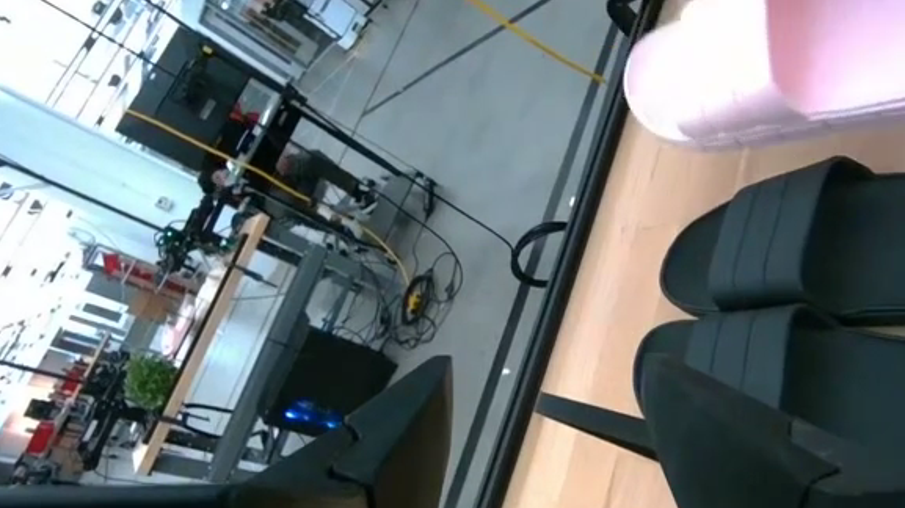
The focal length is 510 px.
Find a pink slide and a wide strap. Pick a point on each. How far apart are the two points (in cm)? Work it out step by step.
Pink slide: at (772, 68), depth ≈ 27.8 cm
Wide strap: at (755, 268), depth ≈ 29.1 cm
Offset across the image ≈ 11.1 cm
Depth offset = 29.1 − 27.8 = 1.3 cm
Straight-line distance = √(offset across the image² + depth offset²) = √(11.1² + 1.3²) = 11.2 cm
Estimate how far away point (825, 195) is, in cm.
28.3
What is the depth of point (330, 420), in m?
2.405
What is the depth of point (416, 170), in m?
3.138
